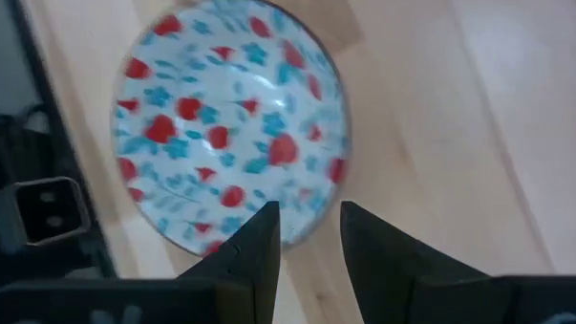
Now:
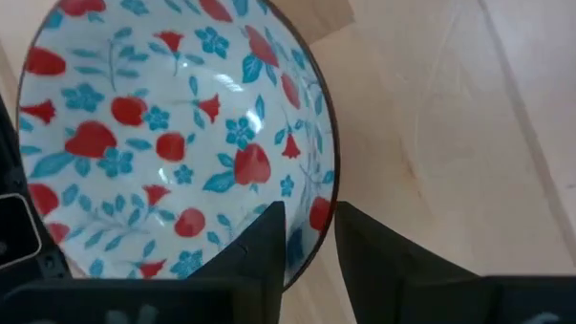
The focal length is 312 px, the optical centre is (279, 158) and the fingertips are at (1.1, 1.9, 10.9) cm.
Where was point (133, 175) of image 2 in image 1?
[188, 158]
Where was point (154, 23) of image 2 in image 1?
[213, 40]
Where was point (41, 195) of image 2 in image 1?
[125, 167]
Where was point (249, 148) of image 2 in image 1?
[280, 136]
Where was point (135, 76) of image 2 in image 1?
[194, 81]
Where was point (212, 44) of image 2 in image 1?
[254, 55]
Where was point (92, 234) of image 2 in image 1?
[159, 199]
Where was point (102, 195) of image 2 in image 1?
[166, 172]
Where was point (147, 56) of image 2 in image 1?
[205, 66]
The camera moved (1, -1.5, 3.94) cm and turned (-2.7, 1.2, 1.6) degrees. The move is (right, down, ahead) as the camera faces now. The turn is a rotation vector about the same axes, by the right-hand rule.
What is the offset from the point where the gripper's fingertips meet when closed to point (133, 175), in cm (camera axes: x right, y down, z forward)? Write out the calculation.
Match in image 1: (188, 158)
Lens distortion: small
Without the rotation = (188, 158) rotated by (2.7, -1.2, -1.6) degrees = (181, 146)
Parallax in x = 181 - 133 = 48 px
Pixels from centre = 181 - 279 = -98 px
Depth = (focal length × move right - pixels from centre × move ahead) / parallax = (312 × 1 - (-98) × 3.94) / 48 = (312 - (-386.12)) / 48 = 698.12 / 48 = 14.5 cm
Right of the camera = (x - centre x) × depth / focal length = (133 - 279) × 14.5 / 312 = -6.8 cm
Down from the camera = (y - centre y) × depth / focal length = (175 - 158) × 14.5 / 312 = 0.8 cm
From the fingertips = (right, down, depth) - fingertips = (-6.8, 0.8, 14.5) - (1.1, 1.9, 10.9) = (-7.9, -1.1, 3.6) cm
Is that point where the fingertips would close? no
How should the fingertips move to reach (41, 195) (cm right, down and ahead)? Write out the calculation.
Match in image 1: (125, 167)
Lens distortion: small
Without the rotation = (125, 167) rotated by (2.7, -1.2, -1.6) degrees = (117, 157)
Parallax in x = 117 - 41 = 76 px
Pixels from centre = 117 - 279 = -162 px
Depth = (focal length × move right - pixels from centre × move ahead) / parallax = (312 × 1 - (-162) × 3.94) / 76 = (312 - (-638.28)) / 76 = 950.28 / 76 = 12.5 cm
Right of the camera ≈ -9.7 cm
Down from the camera ≈ 1.5 cm
From the fingertips = (right, down, depth) - fingertips = (-9.7, 1.5, 12.5) - (1.1, 1.9, 10.9) = (-10.8, -0.4, 1.6) cm
Is that point where the fingertips would close? no
